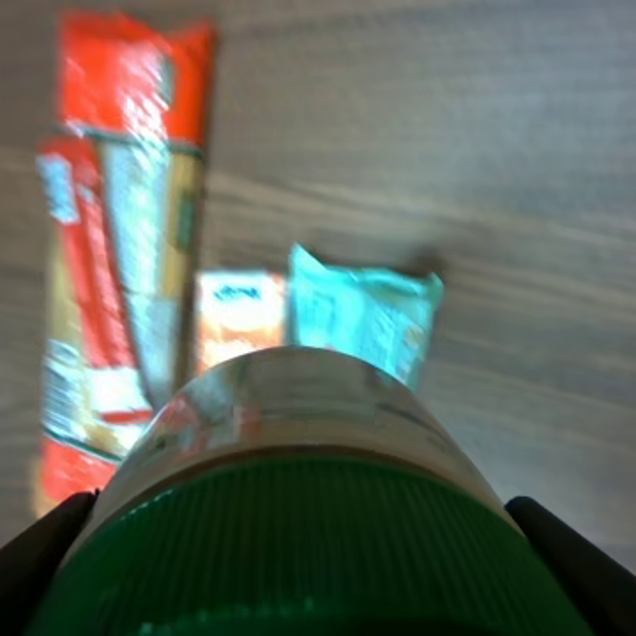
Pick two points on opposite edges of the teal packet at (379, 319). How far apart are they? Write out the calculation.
Physical size ≈ 7.4 cm
Edge pixels: (290, 294), (430, 333)
Size in the image = sqrt((430 - 290)^2 + (333 - 294)^2) = 145 px
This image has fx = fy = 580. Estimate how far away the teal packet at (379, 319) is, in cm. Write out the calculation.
Distance = focal length * physical size / size in the image = 580 * 7.4 / 145 = 29.6 cm
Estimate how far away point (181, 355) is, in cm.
33.3
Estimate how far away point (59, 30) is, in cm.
33.6
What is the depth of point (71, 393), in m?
0.33
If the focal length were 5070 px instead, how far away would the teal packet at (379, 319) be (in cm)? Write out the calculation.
Distance = focal length * physical size / size in the image = 5070 * 7.4 / 145 = 258.7 cm
